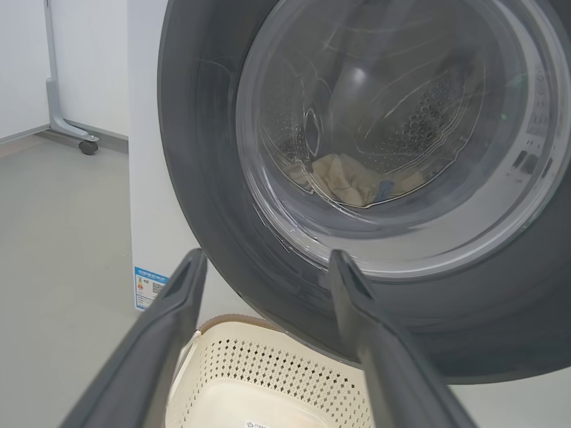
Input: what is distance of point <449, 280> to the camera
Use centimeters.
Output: Roughly 41.3cm
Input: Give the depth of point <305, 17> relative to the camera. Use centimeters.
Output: Roughly 33.1cm
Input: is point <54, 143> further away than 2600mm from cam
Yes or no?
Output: No
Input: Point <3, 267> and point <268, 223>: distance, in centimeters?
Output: Roughly 65.9cm
